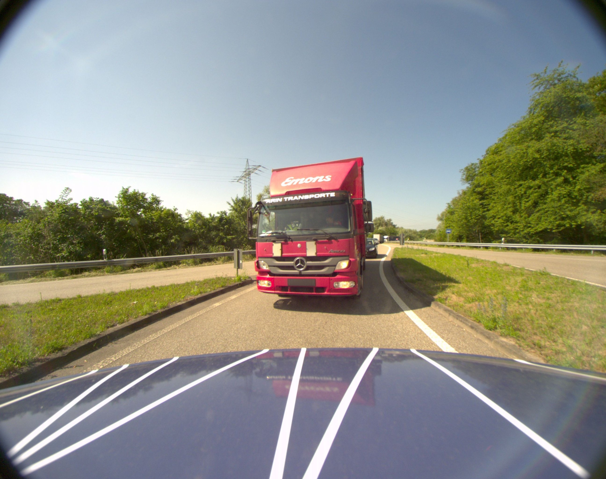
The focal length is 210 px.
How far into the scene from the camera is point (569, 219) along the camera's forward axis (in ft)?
63.8

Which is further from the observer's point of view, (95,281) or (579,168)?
(579,168)

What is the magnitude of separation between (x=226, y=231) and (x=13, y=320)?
20239mm

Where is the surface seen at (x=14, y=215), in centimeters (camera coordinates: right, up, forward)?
(-9570, 886, 7030)

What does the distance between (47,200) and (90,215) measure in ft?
8.88

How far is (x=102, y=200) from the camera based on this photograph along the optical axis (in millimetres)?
16299

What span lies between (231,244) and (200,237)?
378cm

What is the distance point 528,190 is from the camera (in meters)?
23.1

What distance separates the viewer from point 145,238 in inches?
727

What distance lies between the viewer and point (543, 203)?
834 inches

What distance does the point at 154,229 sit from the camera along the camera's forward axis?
19763 mm

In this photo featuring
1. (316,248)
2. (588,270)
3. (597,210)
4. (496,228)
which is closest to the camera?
(316,248)

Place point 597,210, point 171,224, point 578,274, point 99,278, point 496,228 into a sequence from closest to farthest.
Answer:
point 578,274 < point 99,278 < point 171,224 < point 597,210 < point 496,228

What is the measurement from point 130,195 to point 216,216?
959 cm

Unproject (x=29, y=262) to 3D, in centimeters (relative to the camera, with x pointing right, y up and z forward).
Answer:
(-1873, -142, 1451)

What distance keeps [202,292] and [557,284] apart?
10.1 meters

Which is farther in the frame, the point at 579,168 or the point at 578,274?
the point at 579,168

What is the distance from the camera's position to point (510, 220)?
92.1 feet

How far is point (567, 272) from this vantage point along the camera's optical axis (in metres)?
8.43

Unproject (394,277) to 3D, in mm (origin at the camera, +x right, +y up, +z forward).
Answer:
(3618, -1404, 8473)

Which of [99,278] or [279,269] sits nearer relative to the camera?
[279,269]

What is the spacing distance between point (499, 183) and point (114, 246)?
4530 centimetres

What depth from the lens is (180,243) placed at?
1969cm
